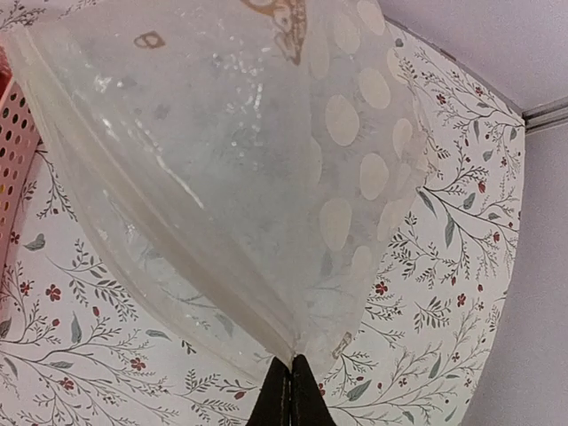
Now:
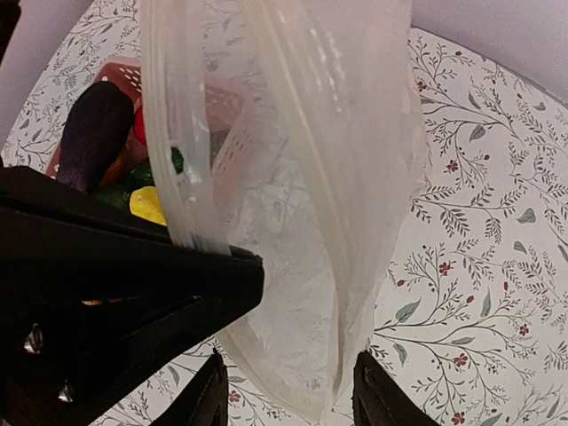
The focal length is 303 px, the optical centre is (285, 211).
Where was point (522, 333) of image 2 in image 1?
[379, 291]
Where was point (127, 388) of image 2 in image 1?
on the gripper
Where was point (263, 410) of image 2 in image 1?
[98, 396]
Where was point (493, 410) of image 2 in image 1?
[359, 378]
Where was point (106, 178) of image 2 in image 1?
out of view
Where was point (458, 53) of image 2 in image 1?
out of view
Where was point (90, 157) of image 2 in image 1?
out of view
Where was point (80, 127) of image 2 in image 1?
out of view
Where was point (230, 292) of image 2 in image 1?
on the gripper
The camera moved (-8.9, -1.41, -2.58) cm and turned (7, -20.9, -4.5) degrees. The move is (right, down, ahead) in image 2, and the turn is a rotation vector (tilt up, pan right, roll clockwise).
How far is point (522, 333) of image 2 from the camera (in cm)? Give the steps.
Match in image 1: (379, 291)
Lens distortion: too large to triangulate
Depth: about 25.6 cm
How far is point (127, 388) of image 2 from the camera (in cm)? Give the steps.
Match in image 1: it moves with the camera, so can't triangulate
Depth: about 6.6 cm
